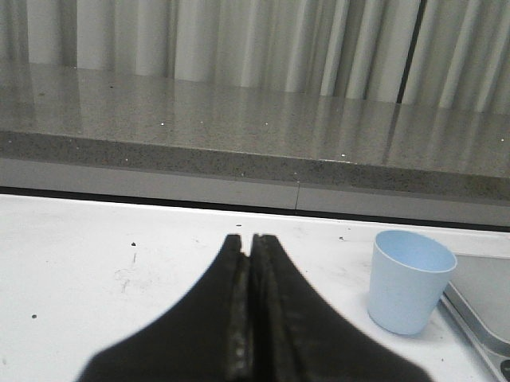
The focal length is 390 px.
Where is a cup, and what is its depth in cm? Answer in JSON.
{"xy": [410, 280], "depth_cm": 35.6}
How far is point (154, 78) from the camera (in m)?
1.114
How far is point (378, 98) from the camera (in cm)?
122.0
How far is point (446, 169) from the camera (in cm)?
59.9
